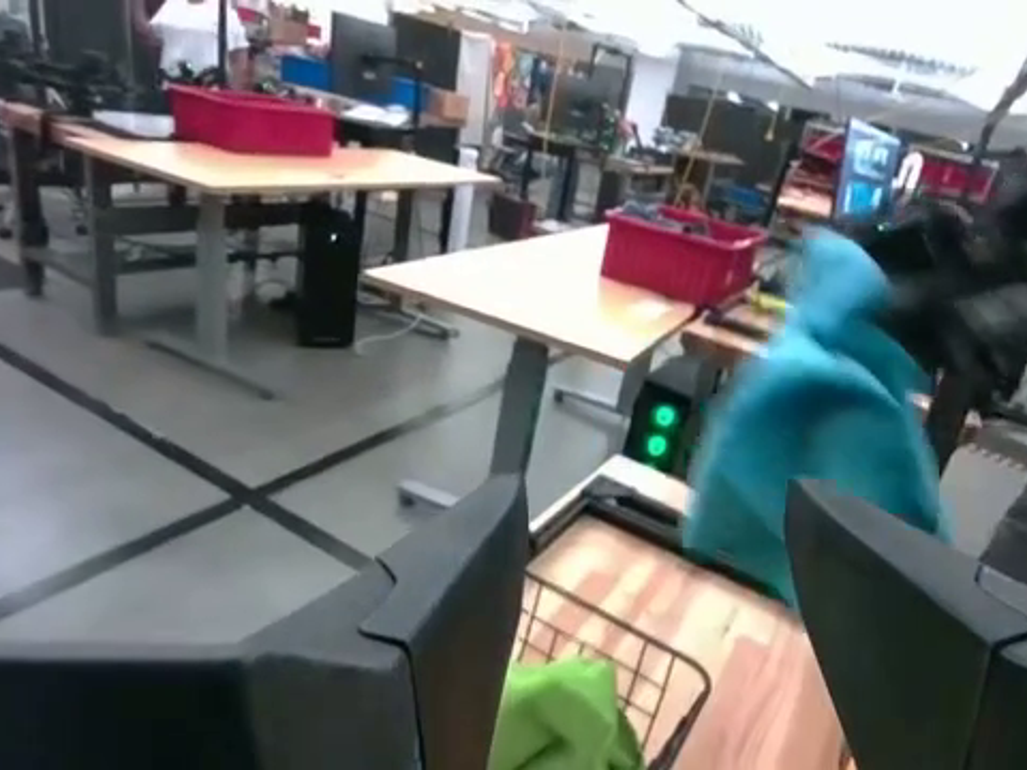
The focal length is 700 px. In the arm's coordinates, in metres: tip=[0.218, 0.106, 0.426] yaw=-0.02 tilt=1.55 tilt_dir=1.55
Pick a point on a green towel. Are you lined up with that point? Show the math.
Green towel: pixel (565, 730)
Where the gripper would land if lowered vertically: below the picture
Gap right in the picture ≈ 0.015 m
Gap up in the picture ≈ 0.191 m
Picture right, in the arm's axes = (cos(yaw), sin(yaw)) = (cos(-0.02), sin(-0.02)) = (1.000, -0.020)
Picture up, in the arm's axes = (-sin(yaw), cos(yaw)) = (0.020, 1.000)
Move = gap right × picture right + gap up × picture up = 0.015 × (1.000, -0.020) + 0.191 × (0.020, 1.000) = (0.019, 0.191) m
Goal = tip + move = (0.218, 0.106) + (0.019, 0.191) = (0.237, 0.297) m
Length of the move = √(0.019² + 0.191²) = 0.192 m
Lined up (within 0.02 m)? 0.192 ≥ 0.02, so no
